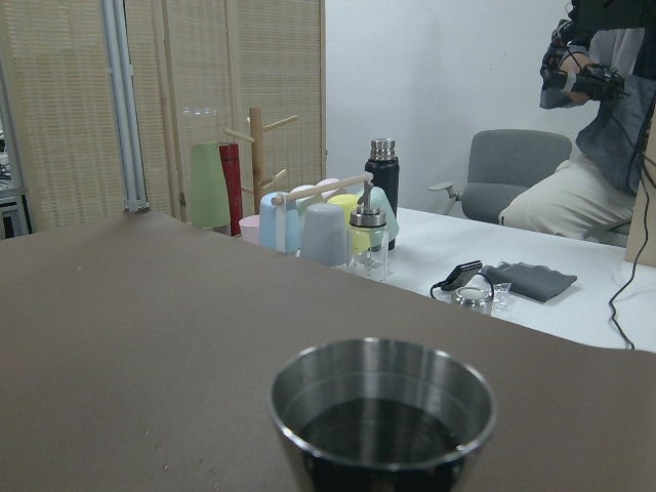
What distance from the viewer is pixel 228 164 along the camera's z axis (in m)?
0.905

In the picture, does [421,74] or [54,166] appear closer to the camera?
[54,166]

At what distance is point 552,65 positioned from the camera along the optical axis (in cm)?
106.1

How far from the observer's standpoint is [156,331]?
18.69 inches

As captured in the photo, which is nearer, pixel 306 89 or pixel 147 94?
pixel 147 94

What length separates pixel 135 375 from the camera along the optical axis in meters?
0.403

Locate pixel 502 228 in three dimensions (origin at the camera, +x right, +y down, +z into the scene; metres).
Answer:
(0.422, -0.050, 1.156)

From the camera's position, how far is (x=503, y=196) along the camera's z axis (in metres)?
2.147

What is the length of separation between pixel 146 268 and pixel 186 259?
5.4cm

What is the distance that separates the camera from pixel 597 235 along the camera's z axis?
1214 millimetres

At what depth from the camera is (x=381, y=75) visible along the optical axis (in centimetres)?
260.6

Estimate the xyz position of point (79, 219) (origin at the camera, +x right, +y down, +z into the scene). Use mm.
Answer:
(-714, -83, 1364)

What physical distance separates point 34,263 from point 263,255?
315mm

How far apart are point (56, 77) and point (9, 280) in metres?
0.870

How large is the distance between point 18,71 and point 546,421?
1.393 m

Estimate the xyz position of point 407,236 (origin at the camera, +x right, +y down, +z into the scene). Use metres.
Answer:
(0.181, -0.029, 1.098)

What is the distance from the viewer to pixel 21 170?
4.231 ft

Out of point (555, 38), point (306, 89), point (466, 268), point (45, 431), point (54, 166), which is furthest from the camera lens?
point (306, 89)

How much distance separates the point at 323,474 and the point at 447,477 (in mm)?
59

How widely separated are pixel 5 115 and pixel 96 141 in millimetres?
222

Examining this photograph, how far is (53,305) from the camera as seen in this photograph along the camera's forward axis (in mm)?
531

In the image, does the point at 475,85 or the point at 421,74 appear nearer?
the point at 475,85

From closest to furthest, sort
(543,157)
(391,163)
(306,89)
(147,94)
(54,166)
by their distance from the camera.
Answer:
(391,163) → (54,166) → (147,94) → (306,89) → (543,157)
